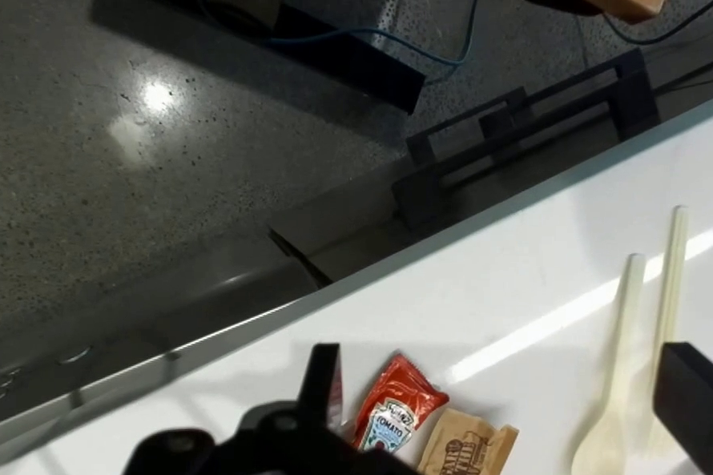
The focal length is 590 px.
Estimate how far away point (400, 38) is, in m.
1.081
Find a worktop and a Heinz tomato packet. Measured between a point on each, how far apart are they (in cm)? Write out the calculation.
Worktop: pixel (500, 295), depth ≈ 32.6 cm
Heinz tomato packet: pixel (398, 405), depth ≈ 31.4 cm
Gap across the image ≈ 8.2 cm
Depth gap = 32.6 − 31.4 = 1.2 cm
Total distance = √(gap across the image² + depth gap²) = √(8.2² + 1.2²) = 8.3 cm
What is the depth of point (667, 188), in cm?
34.0
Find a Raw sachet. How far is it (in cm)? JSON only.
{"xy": [467, 457], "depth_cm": 33.0}
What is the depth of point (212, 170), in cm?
112.5
